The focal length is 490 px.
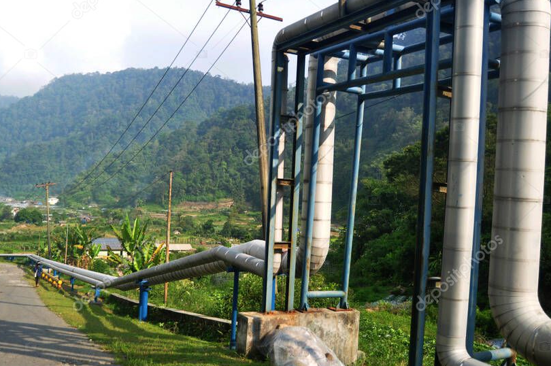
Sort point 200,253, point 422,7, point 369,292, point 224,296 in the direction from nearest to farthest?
point 422,7
point 200,253
point 224,296
point 369,292

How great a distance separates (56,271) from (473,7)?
90.9 feet

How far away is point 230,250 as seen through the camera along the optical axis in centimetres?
1187

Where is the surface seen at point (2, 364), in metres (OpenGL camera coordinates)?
(-4.84, -3.23, -8.60)

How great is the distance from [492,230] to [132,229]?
2155 cm

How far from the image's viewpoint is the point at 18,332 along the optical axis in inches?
467

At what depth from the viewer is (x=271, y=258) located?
927 centimetres

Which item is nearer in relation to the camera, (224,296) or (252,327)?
(252,327)

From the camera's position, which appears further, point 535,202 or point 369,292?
point 369,292

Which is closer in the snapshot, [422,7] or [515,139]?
[515,139]

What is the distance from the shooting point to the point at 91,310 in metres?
17.0

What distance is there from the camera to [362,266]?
33387 millimetres

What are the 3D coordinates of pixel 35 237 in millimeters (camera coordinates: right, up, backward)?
(-38478, -8666, -77061)

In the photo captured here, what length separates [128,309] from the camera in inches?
684

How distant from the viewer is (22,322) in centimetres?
1343

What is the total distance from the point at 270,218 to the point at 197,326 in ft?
17.2

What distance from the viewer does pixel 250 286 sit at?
14957 millimetres

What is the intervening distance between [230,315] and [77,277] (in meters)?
10.8

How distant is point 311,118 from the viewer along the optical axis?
9365 mm

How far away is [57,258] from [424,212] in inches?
1630

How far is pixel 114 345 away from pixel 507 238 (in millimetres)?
7871

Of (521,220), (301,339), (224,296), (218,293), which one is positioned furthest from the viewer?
(218,293)

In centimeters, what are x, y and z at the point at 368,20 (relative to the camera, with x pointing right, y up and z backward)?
(150, 263, -795)
